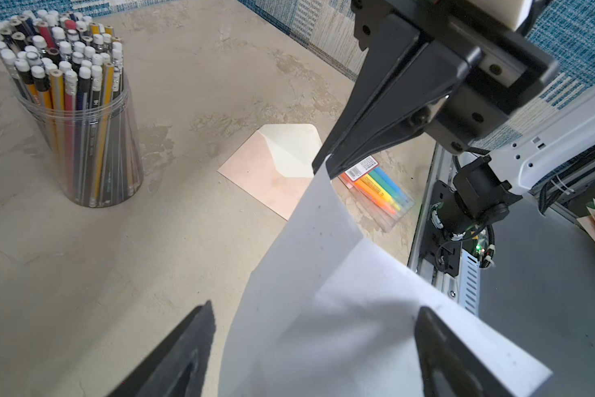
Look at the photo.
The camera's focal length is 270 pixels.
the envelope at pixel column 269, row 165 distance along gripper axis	35 centimeters.
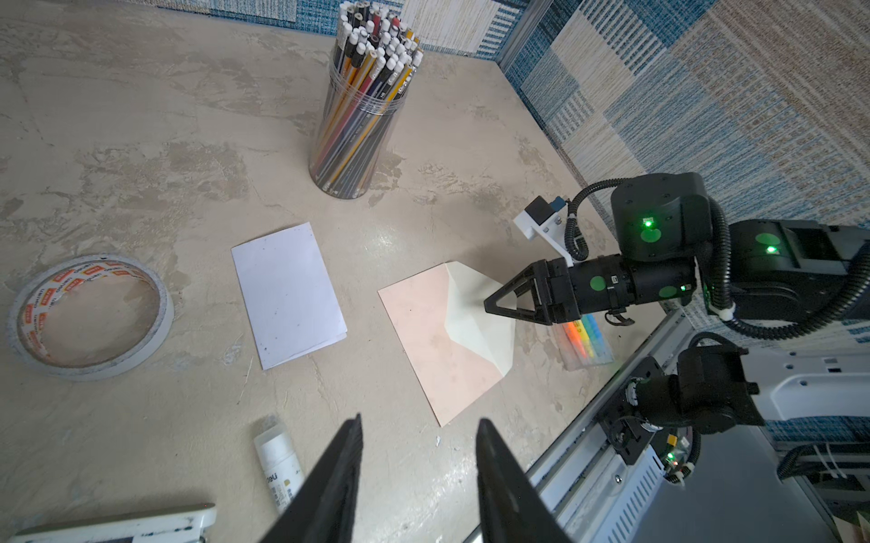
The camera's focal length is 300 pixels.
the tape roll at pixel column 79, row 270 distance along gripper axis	16 centimeters.
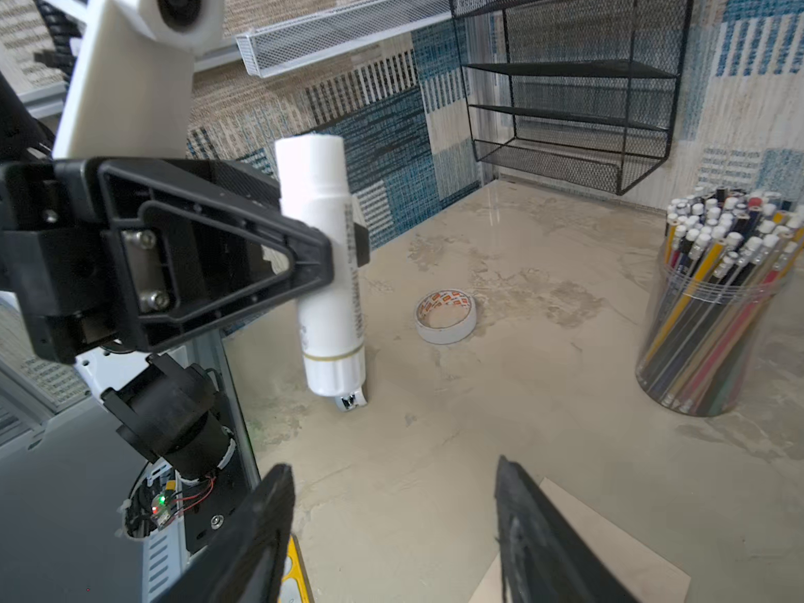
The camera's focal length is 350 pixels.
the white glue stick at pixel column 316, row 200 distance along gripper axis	6 centimeters.
